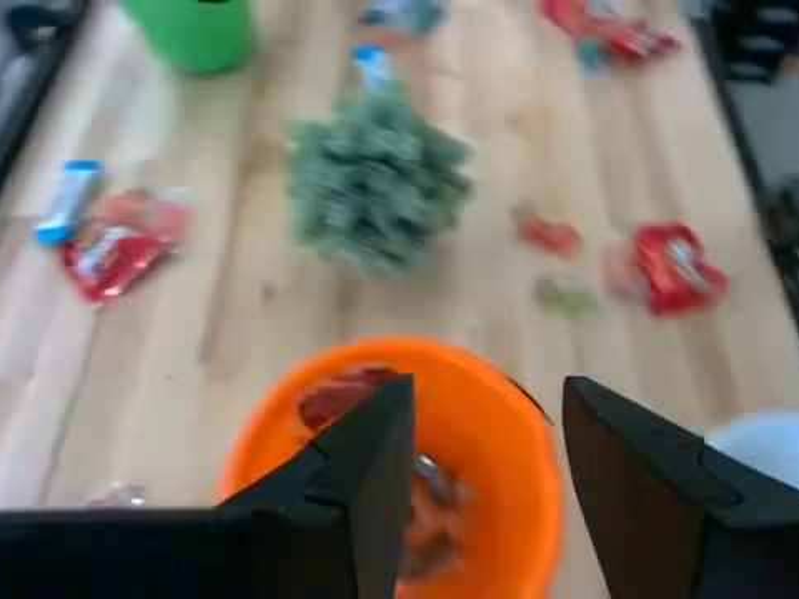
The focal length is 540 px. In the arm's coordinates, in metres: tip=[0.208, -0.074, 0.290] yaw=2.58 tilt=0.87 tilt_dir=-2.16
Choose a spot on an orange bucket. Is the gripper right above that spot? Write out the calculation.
Orange bucket: pixel (483, 431)
Spot straight below the gripper: (446, 548)
Error right in the image ~ 0.020 m
Error up in the image ~ 0.058 m
Image right, in the arm's axes = (cos(yaw), sin(yaw)) = (cos(2.58), sin(2.58)) = (-0.846, 0.533)
Image up, in the arm's axes = (-sin(yaw), cos(yaw)) = (-0.533, -0.846)
Move = error right * image right + error up * image up = 0.020 * (-0.846, 0.533) + 0.058 * (-0.533, -0.846) = (-0.048, -0.038) m
New position = tip + move = (0.208, -0.074) + (-0.048, -0.038) = (0.160, -0.112) m
Distance to move = sqrt((-0.048)**2 + (-0.038)**2) = 0.061 m
Lined up (within 0.02 m)? 0.061 >= 0.02, so no
